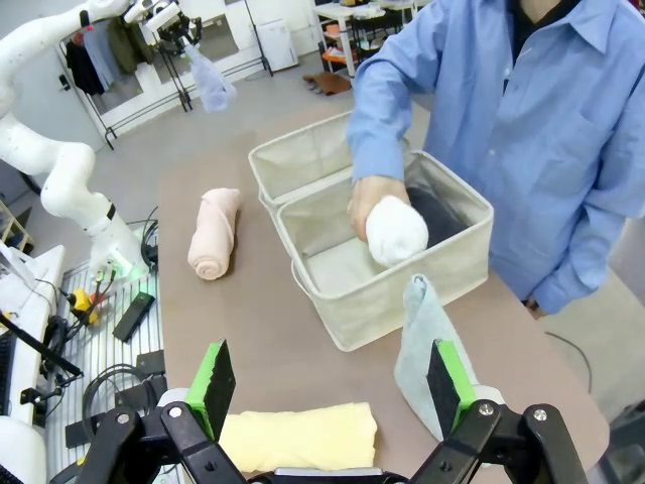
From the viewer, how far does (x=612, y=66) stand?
0.304 metres

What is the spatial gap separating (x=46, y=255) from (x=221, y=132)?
7.548ft

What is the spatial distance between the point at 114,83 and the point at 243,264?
13.188 ft

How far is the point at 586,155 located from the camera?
386mm

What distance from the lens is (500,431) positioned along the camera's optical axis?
85 mm

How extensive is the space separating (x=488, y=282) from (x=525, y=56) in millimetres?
360

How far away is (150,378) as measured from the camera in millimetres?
736

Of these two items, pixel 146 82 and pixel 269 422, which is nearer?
pixel 269 422

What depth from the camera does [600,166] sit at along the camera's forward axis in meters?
0.404

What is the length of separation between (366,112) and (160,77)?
4.078 m

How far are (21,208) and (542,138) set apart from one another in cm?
524.6

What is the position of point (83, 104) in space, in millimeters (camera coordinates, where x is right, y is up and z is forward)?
(-2814, 1714, 3400)

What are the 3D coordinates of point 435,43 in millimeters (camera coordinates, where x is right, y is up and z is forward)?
(186, 341, 519)

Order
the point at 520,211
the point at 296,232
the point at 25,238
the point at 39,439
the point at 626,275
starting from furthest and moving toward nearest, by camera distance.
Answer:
the point at 25,238, the point at 626,275, the point at 296,232, the point at 520,211, the point at 39,439

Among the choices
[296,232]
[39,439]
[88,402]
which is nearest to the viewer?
[39,439]

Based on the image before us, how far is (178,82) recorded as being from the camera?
3.716m

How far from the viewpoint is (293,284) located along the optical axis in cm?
66.5

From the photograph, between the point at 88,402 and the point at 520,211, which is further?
the point at 88,402

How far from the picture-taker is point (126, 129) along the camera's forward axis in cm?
386.8

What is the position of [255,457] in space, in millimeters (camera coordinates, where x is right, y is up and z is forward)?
(-85, -258, 404)

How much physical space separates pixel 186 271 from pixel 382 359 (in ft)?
1.493

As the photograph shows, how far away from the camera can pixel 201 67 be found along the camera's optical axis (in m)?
0.763

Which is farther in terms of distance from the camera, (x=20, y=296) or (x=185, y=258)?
(x=20, y=296)
